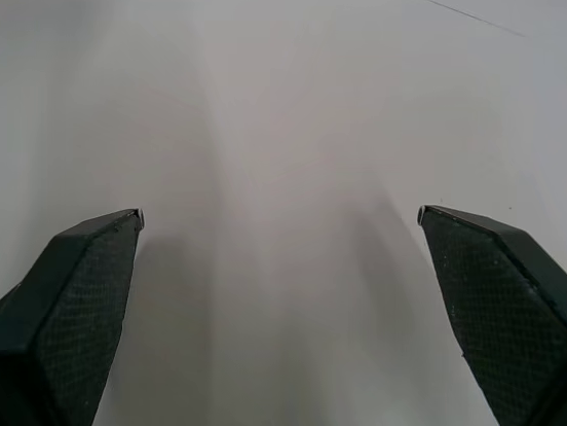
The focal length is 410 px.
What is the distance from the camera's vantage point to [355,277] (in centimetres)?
11.1

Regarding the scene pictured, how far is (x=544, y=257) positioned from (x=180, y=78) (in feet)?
0.397

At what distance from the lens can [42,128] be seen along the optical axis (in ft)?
0.388

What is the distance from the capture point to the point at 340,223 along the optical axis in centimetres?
11.9

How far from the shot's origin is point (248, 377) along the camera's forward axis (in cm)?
9.4

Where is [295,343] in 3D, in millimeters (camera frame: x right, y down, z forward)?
(3, 31, 100)

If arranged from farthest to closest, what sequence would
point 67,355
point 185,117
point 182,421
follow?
1. point 185,117
2. point 182,421
3. point 67,355

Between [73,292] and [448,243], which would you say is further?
[448,243]

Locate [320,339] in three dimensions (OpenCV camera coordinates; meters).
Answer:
(0.009, 0.031, 0.101)

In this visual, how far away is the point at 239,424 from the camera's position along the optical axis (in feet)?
0.289

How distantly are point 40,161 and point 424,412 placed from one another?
0.389 feet

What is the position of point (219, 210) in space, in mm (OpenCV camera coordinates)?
(-18, -1, 115)

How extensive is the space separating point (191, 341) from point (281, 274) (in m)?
0.029

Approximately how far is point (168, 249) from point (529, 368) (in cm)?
8.1

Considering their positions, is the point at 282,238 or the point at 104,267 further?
the point at 282,238

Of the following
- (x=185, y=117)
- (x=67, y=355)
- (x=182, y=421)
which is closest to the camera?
(x=67, y=355)

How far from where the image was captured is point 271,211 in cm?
11.8

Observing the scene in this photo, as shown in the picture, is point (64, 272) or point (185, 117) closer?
point (64, 272)

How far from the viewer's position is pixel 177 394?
0.286 ft

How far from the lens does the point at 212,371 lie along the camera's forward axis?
0.092 meters

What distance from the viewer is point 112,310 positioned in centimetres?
8.0
